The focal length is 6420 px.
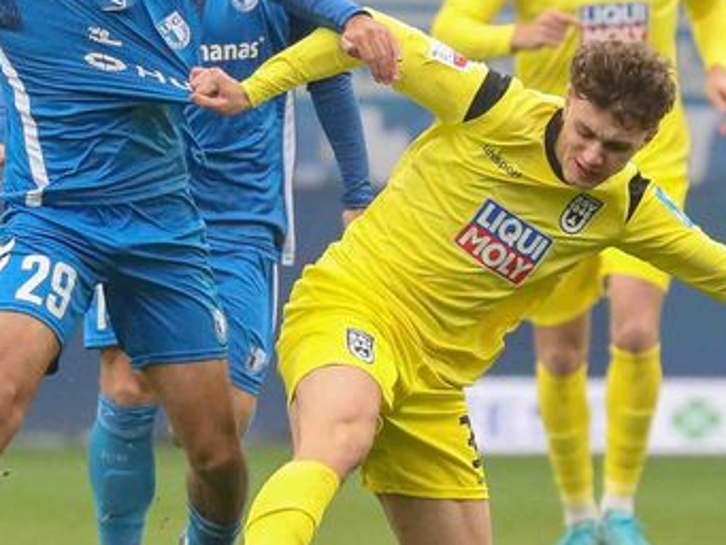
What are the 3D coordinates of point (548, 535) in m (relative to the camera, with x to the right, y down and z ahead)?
(0.79, 1.12, 27.25)

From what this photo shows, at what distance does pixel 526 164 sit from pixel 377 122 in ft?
83.8

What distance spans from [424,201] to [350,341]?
771 millimetres

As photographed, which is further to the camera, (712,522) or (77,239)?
(712,522)

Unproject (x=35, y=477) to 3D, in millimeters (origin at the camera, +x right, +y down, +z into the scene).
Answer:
(-1726, 1082, 33775)

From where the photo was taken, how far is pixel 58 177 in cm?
1607

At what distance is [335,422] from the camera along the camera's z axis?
15.5 metres

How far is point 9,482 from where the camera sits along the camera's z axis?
33.1 meters

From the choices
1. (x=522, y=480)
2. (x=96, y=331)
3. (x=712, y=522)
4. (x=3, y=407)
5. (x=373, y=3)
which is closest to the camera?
(x=3, y=407)

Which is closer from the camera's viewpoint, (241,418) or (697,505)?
(241,418)

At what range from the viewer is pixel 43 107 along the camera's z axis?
52.8ft

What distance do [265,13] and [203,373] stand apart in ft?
9.04

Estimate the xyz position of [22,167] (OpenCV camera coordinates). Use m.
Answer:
(-0.86, -0.27, 16.23)

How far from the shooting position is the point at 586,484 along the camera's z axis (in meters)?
23.9

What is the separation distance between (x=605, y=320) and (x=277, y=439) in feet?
7.35

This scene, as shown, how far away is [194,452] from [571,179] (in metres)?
1.52

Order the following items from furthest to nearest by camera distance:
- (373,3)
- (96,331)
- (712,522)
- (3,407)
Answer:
(373,3) → (712,522) → (96,331) → (3,407)

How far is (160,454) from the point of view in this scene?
122 feet

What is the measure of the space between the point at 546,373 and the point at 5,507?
6197mm

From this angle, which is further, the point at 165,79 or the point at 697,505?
the point at 697,505

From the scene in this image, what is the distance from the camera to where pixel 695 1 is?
24.7 meters

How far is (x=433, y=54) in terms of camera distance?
637 inches

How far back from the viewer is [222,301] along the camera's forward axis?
60.5ft
